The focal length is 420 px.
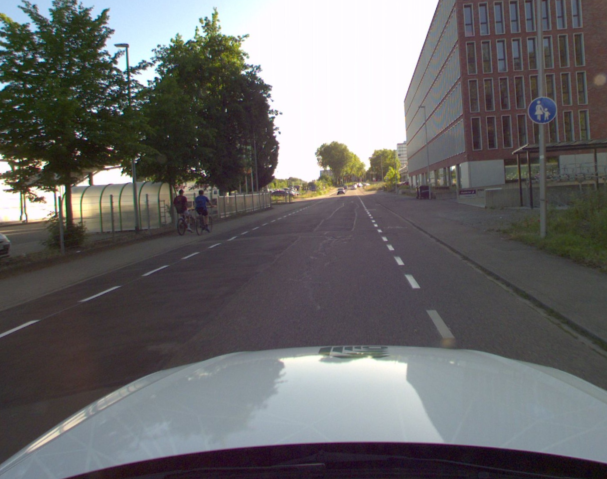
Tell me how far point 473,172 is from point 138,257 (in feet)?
103

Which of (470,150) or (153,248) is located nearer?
(153,248)

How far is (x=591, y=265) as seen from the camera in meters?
6.98

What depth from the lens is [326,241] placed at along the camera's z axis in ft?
39.9

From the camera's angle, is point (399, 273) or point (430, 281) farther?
point (399, 273)

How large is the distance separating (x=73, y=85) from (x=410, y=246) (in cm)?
1117

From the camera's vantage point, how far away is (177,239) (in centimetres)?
1646

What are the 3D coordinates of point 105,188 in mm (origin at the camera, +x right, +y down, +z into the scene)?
(-10014, -2698, 22858)

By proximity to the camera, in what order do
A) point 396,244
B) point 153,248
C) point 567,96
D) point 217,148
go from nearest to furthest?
point 396,244, point 153,248, point 217,148, point 567,96

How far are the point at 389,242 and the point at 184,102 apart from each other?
48.4ft

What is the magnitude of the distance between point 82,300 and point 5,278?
4.11 metres

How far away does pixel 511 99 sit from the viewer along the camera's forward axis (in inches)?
1345

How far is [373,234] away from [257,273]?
21.4 ft

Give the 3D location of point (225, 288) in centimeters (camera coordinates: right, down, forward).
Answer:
(-114, 71, 680)

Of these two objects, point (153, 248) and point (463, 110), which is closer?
point (153, 248)

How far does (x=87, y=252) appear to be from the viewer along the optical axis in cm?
1329

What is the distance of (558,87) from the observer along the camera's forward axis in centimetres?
3390

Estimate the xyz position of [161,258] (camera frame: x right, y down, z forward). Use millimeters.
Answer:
(-3655, 420, 11745)

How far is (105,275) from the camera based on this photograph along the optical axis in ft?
32.2

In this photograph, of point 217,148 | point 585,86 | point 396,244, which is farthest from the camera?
point 585,86

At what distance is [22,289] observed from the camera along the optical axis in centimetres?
896

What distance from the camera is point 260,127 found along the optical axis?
29.3 metres

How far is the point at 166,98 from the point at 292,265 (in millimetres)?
13752
